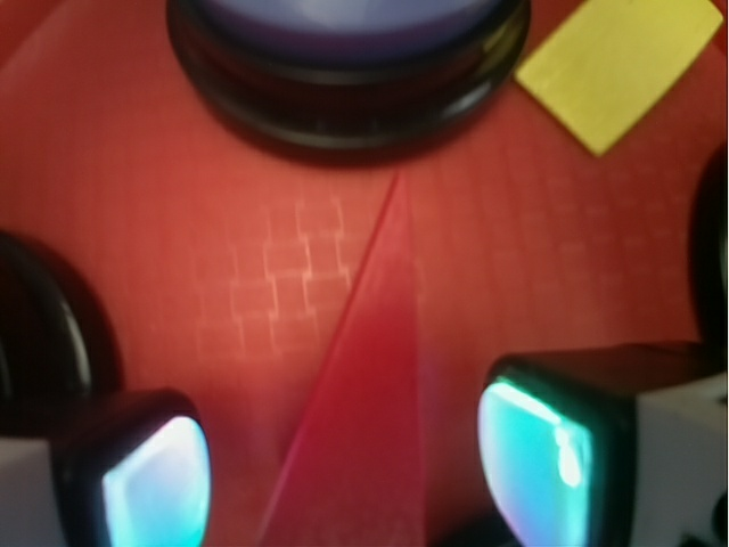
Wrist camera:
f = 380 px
From the camera, how far is the spot at (385,388)?
Answer:
5 centimeters.
Which sits further from the lens, the red pyramid block located at (361,410) or the spot at (79,66)?
Answer:
The spot at (79,66).
In this photo, does the yellow wedge located at (621,63) lie less than 14 centimeters from the point the shot was taken from? Yes or no?
Answer:
Yes.
Find the real distance, not the image one, between the spot at (488,212) and the spot at (79,66).
Answer:
12 centimeters.
